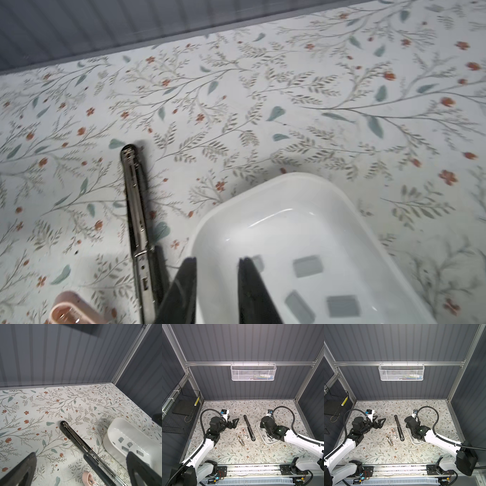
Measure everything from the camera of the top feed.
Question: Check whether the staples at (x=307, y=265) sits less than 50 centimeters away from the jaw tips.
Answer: Yes.

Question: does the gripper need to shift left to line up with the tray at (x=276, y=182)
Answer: No.

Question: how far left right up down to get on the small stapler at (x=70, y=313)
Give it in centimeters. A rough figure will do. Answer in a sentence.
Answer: Shift 14 centimeters to the left and 17 centimeters down.

